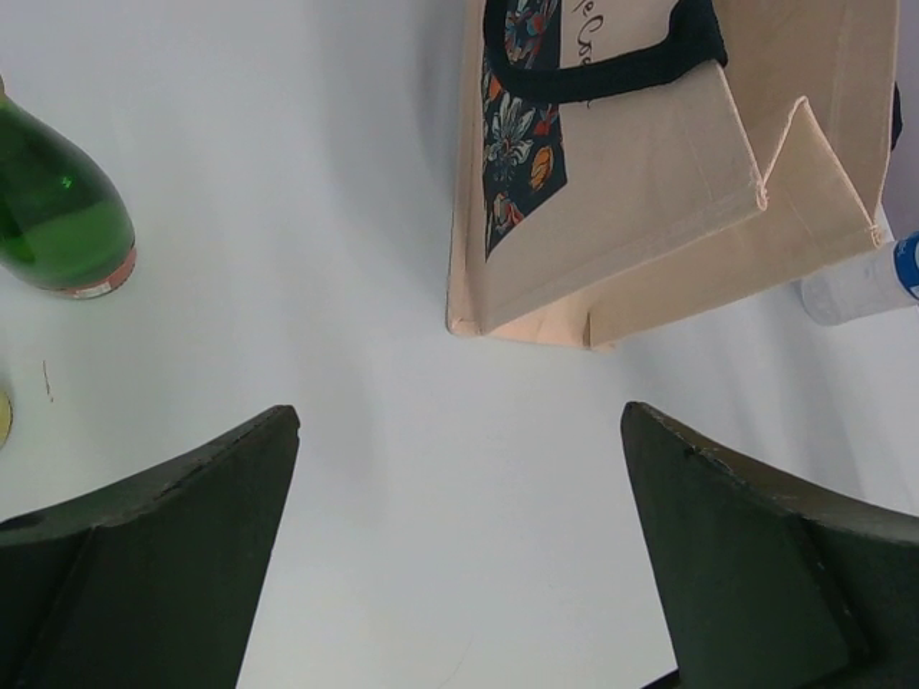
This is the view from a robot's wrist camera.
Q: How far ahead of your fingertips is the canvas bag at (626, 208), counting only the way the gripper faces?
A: about 14.4cm
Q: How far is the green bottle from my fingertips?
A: about 22.9cm
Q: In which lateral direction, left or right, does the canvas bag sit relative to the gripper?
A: right
